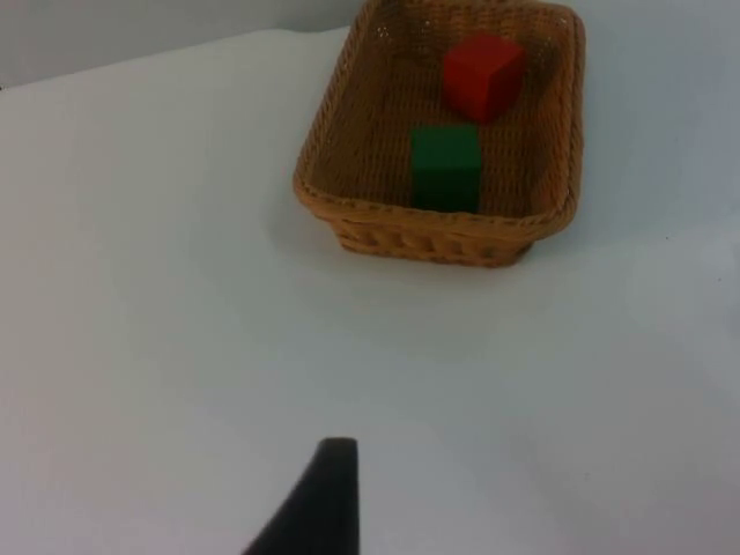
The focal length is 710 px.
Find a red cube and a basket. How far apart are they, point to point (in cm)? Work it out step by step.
Red cube: at (480, 75), depth ≈ 57.5 cm
Basket: at (348, 221), depth ≈ 47.6 cm
Gap in the image plane ≈ 16.3 cm
Depth gap = 57.5 - 47.6 = 9.9 cm
Total distance = √(gap in the image plane² + depth gap²) = √(16.3² + 9.9²) = 19.1 cm
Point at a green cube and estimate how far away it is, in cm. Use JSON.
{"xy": [445, 168], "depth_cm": 49.5}
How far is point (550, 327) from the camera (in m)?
0.485
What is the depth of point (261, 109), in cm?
64.9
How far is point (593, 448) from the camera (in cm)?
42.7
